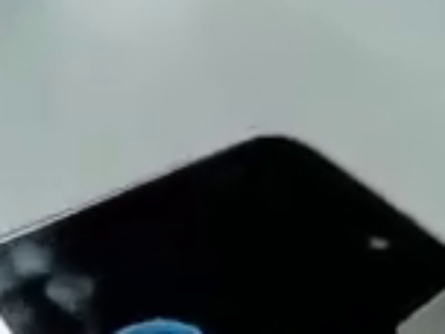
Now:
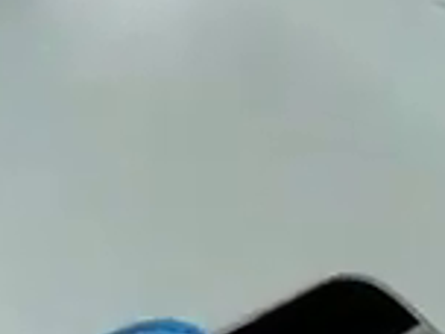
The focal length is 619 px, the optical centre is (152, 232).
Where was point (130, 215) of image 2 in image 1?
[101, 117]
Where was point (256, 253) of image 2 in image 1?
[201, 134]
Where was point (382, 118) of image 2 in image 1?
[317, 41]
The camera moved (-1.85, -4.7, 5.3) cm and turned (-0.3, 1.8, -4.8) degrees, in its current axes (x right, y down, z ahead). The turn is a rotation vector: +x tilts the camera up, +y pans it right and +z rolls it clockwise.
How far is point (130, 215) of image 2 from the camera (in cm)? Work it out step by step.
Same point in image 1: (101, 117)
Lens distortion: small
With the camera's turn undone = (101, 117) rotated by (0.3, -1.8, 4.8) degrees = (91, 109)
Shift in y = 109 - 215 = -106 px
Pixels from centre = 109 - 232 = -123 px
Depth = (focal length × move down - pixels from centre × move ahead) / shift = (619 × (-4.7) - (-123) × 5.3) / (-106) = (-2909.3 - (-651.9)) / (-106) = -2257.4 / (-106) = 21.3 cm
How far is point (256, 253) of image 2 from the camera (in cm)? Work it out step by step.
Same point in image 1: (201, 134)
Lens distortion: small
With the camera's turn undone = (201, 134) rotated by (0.3, -1.8, 4.8) degrees = (190, 135)
Shift in y = 135 - 253 = -118 px
Pixels from centre = 135 - 232 = -97 px
Depth = (focal length × move down - pixels from centre × move ahead) / shift = (619 × (-4.7) - (-97) × 5.3) / (-118) = (-2909.3 - (-514.1)) / (-118) = -2395.2 / (-118) = 20.3 cm
